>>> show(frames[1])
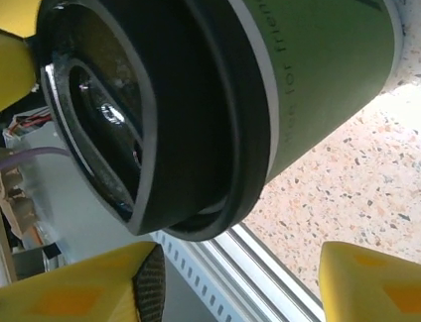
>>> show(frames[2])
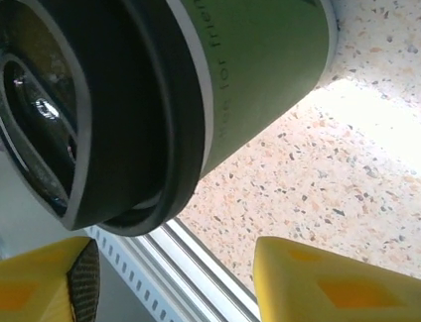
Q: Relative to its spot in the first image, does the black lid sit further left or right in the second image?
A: left
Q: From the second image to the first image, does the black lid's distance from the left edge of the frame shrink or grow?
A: grow
